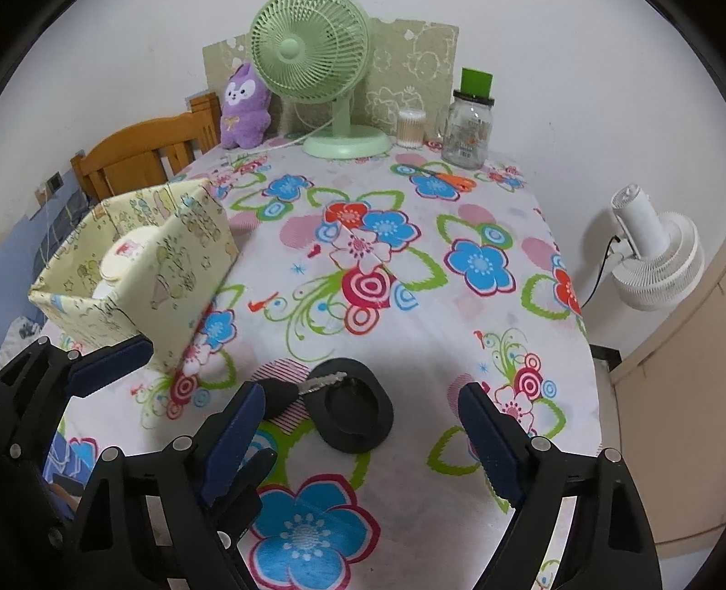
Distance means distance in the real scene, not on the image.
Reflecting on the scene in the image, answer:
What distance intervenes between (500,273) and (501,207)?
0.149 meters

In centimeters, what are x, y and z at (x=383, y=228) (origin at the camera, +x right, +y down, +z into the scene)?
(2.3, -7.5, 31.2)

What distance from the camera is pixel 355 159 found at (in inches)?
17.67

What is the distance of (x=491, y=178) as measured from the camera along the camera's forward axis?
42.7 centimetres

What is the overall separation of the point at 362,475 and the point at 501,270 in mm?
238

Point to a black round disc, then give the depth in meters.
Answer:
(359, 418), 0.174 meters

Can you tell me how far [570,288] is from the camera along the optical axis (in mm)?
261

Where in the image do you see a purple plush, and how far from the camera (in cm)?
(245,107), 45.9 cm

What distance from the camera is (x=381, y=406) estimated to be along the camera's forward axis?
0.576 feet

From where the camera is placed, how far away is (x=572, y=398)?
0.584 ft

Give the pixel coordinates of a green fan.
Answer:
(313, 53)

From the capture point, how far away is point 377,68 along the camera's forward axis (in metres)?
0.443

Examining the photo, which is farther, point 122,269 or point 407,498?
point 122,269

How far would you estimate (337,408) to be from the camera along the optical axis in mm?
178

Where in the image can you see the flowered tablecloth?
[477, 317]

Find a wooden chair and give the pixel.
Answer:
(140, 153)

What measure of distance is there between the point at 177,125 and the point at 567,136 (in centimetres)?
97.2

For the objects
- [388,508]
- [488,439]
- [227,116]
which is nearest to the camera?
[488,439]

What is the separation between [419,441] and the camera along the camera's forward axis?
0.545 ft

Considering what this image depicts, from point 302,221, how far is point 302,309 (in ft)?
0.426

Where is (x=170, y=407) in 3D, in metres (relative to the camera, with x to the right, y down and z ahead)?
(-0.154, 0.087, 0.173)

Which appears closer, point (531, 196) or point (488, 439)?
point (488, 439)

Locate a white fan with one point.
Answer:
(655, 263)
